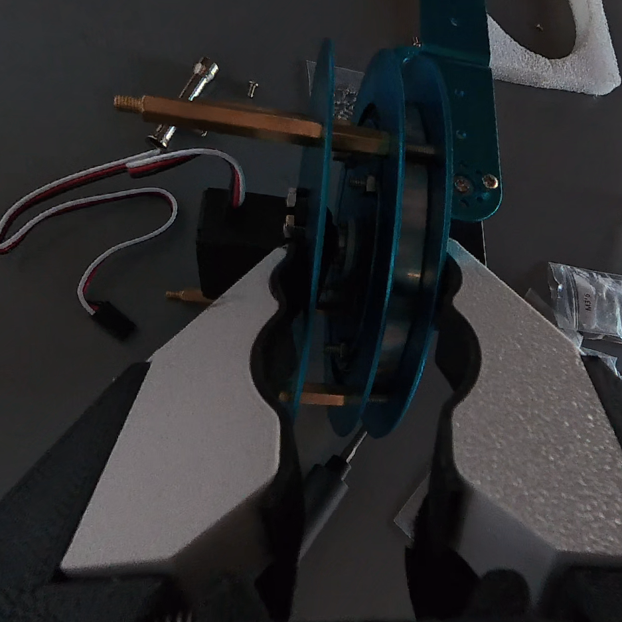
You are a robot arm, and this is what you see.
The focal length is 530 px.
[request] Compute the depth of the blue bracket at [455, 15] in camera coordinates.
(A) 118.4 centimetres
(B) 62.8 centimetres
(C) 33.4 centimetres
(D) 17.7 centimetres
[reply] D
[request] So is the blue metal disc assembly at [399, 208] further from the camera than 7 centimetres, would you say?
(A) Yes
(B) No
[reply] A
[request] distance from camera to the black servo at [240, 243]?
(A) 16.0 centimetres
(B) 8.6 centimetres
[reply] A
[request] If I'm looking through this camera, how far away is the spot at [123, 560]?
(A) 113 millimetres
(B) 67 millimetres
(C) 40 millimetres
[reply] B
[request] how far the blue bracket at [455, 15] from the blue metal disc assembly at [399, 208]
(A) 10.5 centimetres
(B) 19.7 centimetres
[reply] A
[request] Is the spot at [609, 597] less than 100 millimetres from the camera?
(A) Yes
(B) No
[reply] A
